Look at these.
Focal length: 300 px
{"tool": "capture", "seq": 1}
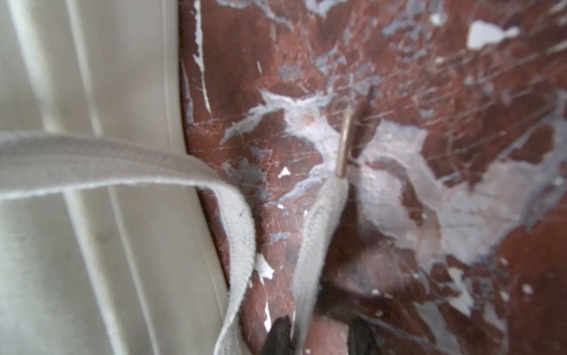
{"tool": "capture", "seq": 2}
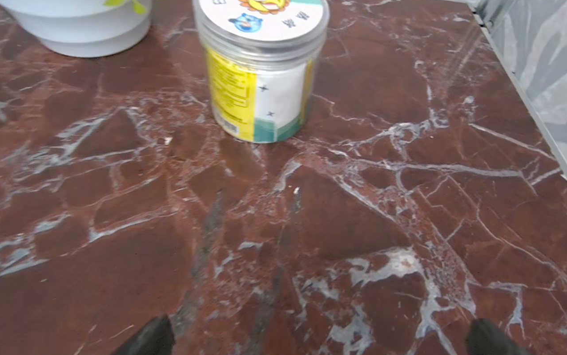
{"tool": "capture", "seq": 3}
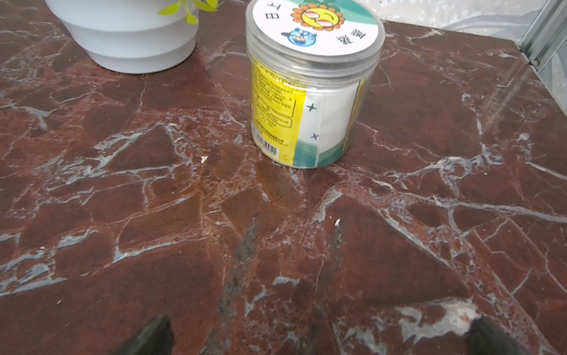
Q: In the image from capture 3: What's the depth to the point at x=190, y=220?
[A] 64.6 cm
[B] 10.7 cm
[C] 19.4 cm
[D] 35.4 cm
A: C
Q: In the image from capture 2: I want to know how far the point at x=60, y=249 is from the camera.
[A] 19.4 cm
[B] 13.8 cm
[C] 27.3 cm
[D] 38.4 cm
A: A
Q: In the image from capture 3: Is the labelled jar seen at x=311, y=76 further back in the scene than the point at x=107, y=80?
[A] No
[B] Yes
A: A
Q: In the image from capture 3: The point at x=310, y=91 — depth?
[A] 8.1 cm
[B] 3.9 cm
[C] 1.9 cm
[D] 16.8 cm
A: D
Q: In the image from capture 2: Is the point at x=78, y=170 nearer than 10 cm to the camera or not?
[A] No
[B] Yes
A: A
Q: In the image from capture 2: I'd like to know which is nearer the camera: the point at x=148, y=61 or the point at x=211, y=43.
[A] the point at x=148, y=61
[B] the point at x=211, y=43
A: B
